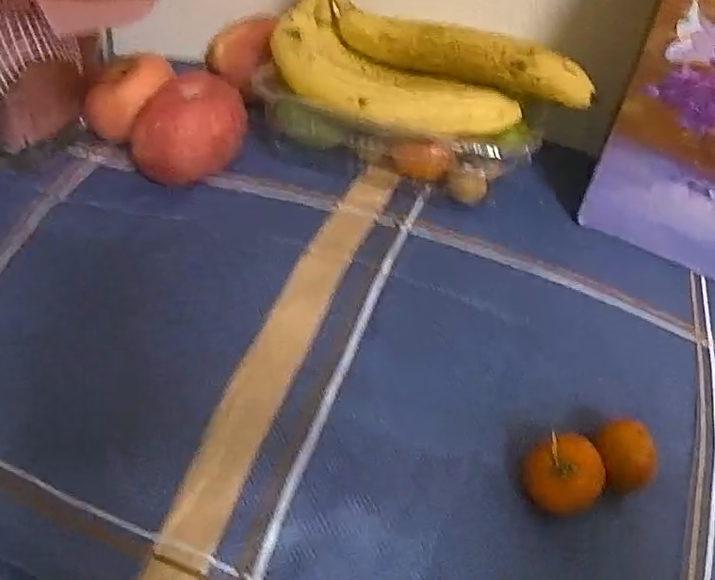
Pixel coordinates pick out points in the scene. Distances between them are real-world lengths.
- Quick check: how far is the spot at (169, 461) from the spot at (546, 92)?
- around 29.9 centimeters
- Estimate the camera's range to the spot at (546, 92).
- around 33.8 centimeters
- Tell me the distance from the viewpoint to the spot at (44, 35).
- around 28.2 centimeters
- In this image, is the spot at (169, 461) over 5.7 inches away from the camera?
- yes
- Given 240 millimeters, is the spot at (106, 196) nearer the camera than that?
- no
